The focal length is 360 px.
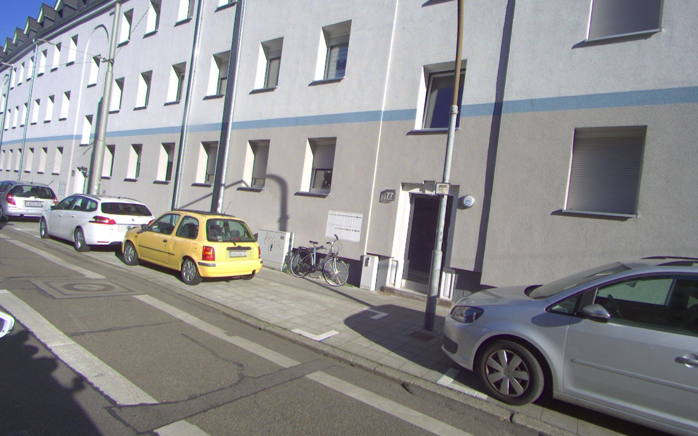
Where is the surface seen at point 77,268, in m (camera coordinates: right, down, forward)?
(-5.80, 0.83, 7.61)

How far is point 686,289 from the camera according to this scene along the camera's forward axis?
4044 mm

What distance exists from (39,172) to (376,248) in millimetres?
24386

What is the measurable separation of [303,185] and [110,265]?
5.00 metres

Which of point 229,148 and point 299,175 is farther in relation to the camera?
point 229,148

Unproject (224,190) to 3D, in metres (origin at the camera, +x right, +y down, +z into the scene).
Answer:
(-4.14, -1.18, 11.74)

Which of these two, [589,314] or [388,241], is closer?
[589,314]

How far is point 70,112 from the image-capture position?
21.0 metres

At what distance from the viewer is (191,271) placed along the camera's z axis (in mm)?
6932

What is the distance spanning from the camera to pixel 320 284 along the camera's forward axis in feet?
28.4

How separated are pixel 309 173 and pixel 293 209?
1.09m

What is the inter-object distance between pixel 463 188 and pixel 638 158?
3.01 metres

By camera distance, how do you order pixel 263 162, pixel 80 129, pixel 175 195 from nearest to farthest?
1. pixel 263 162
2. pixel 175 195
3. pixel 80 129

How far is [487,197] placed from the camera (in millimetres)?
7353

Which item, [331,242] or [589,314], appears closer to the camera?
[589,314]

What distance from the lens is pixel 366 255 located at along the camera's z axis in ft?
28.7

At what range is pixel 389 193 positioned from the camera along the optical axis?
861cm

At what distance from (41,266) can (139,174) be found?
9.67 metres

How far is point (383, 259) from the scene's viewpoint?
8.72 m

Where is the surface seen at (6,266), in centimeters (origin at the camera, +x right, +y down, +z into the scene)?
(-648, 70, 675)

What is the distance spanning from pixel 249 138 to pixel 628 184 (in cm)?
978

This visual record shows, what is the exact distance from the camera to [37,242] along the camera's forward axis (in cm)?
1044

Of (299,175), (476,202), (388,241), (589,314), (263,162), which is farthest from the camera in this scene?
(263,162)
